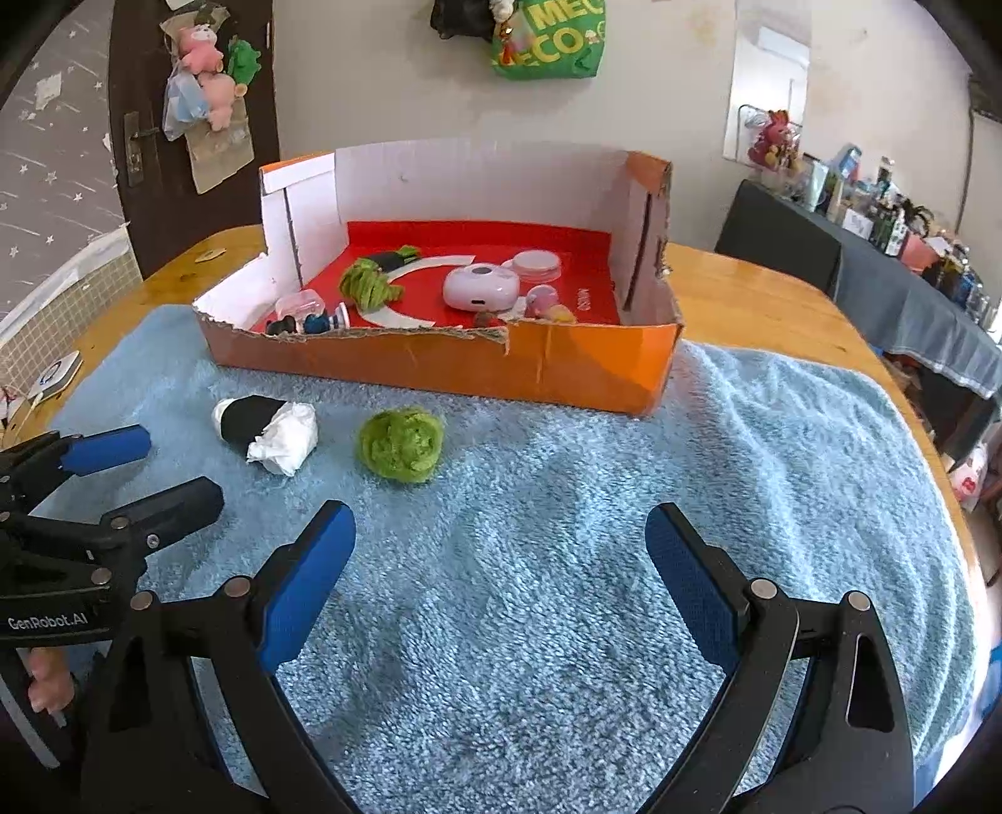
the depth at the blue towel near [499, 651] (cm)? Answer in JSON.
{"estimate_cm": 10.5}
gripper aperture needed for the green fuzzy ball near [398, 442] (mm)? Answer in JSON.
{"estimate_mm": 34}
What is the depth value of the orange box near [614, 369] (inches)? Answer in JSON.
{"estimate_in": 6.3}
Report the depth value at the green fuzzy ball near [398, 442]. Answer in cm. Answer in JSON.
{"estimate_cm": 14.3}
